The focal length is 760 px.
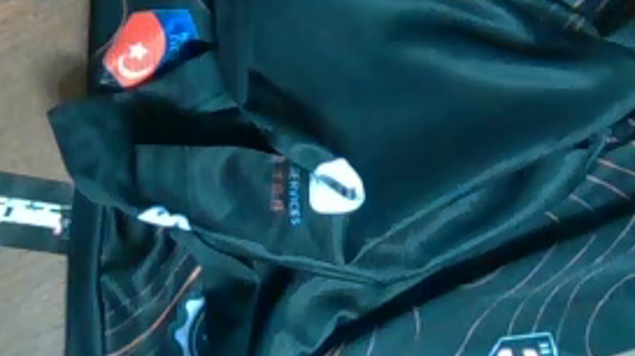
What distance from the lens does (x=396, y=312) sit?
314mm

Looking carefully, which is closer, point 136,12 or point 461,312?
point 136,12

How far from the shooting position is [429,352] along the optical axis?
1.037 ft

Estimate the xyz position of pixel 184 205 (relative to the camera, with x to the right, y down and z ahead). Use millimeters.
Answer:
(-48, 10, 273)

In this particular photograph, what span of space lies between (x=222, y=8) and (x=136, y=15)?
3.3 cm

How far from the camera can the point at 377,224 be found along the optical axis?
0.292m

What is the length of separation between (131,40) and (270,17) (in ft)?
0.182

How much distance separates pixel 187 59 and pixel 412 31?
9.0 cm

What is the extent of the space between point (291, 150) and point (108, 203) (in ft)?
0.237

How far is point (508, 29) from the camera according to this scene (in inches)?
12.35

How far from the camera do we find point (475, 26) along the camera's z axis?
31.1 cm

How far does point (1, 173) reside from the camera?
30.4cm

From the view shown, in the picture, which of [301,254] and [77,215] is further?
[77,215]

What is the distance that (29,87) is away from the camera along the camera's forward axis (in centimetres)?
30.4

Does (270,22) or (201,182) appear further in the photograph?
(270,22)

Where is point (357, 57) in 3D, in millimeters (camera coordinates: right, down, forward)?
(15, -47, 306)

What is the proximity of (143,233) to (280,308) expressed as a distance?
63mm

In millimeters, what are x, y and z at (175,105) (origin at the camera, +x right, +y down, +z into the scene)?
(-54, -27, 289)

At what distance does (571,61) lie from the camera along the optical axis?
30.7 cm

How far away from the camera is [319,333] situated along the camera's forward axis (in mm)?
305
